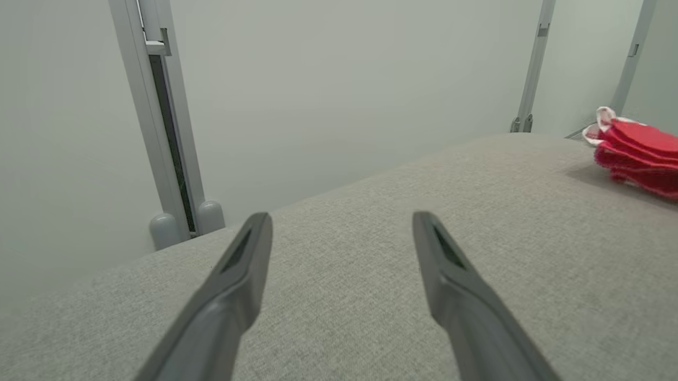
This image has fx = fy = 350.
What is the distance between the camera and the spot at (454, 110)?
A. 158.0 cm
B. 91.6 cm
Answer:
B. 91.6 cm
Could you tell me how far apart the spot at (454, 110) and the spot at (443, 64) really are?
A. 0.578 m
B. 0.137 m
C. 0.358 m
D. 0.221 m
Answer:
B. 0.137 m
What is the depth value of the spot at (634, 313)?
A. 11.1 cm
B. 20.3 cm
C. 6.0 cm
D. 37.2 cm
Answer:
B. 20.3 cm
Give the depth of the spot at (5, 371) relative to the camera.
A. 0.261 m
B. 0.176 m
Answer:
B. 0.176 m
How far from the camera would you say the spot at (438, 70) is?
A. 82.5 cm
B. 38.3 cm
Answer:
A. 82.5 cm
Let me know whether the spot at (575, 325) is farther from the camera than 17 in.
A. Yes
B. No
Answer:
B. No
